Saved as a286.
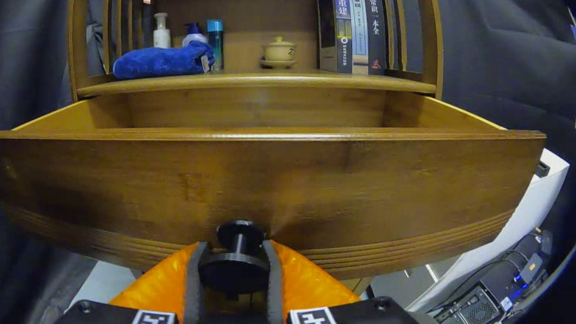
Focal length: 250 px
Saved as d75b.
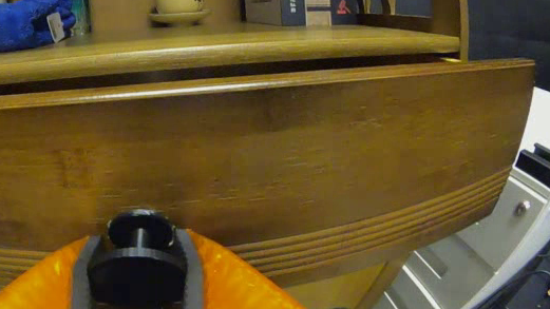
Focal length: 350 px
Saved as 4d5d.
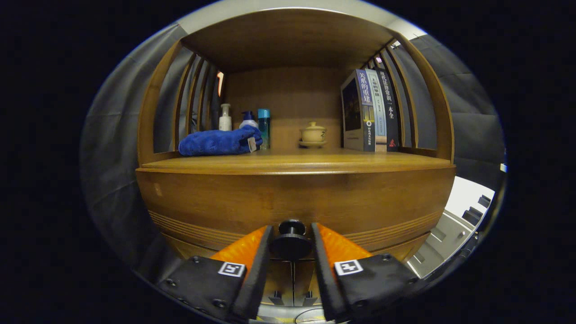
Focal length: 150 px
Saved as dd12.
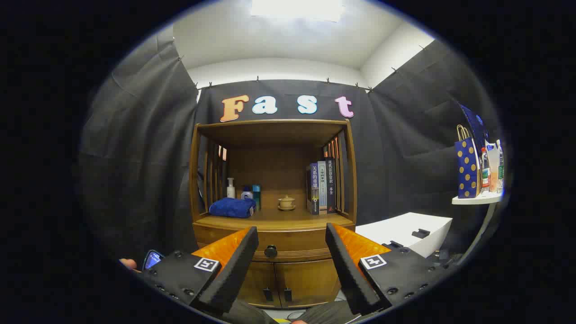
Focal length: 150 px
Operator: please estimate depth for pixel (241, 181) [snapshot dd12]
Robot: Approximately 810 mm.
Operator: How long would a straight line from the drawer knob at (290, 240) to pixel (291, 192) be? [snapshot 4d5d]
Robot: 55 mm
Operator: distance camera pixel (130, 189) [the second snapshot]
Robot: Pixel (130, 189) sits about 144 mm away.
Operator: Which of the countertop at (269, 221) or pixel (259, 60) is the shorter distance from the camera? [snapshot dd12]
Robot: The countertop at (269, 221) is closer.
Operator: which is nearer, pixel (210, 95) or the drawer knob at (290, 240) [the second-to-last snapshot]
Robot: The drawer knob at (290, 240) is closer.
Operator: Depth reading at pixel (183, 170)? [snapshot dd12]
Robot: 1066 mm from the camera.
